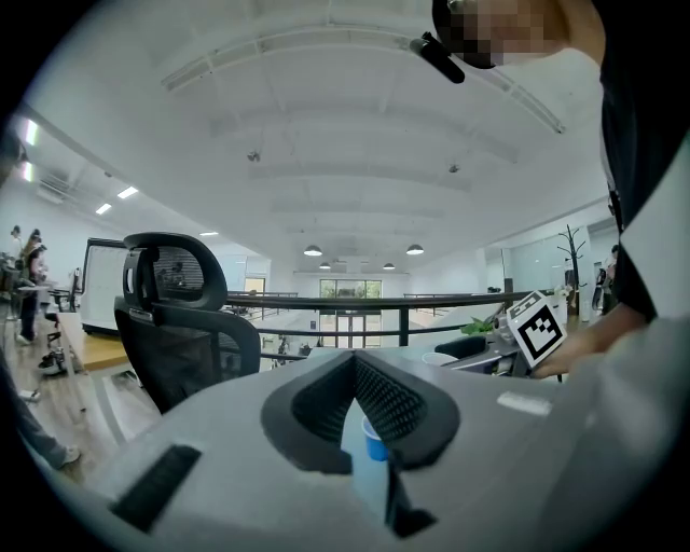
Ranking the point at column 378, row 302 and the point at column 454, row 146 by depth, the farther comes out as the point at column 454, row 146.
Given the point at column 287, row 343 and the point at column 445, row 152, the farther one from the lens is the point at column 287, row 343.
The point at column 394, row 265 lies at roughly 6.3m from the camera.
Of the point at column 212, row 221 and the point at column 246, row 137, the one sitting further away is the point at column 212, row 221.
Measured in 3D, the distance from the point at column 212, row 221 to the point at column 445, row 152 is 4.5m.
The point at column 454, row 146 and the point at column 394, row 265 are 4.6m apart.
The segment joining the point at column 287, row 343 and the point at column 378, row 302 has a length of 6.9m.
